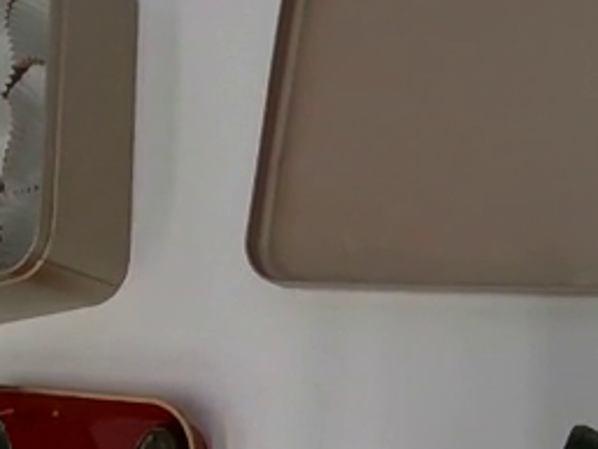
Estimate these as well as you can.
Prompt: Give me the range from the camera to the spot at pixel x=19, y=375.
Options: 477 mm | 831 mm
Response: 477 mm

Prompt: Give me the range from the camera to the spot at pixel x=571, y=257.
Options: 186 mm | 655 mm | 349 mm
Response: 349 mm

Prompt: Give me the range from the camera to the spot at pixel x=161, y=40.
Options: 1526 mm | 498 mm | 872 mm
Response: 498 mm

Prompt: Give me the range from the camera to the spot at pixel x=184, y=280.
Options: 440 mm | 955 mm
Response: 440 mm

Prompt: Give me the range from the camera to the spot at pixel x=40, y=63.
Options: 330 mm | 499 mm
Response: 499 mm

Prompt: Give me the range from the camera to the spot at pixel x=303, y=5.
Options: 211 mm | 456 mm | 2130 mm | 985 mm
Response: 456 mm

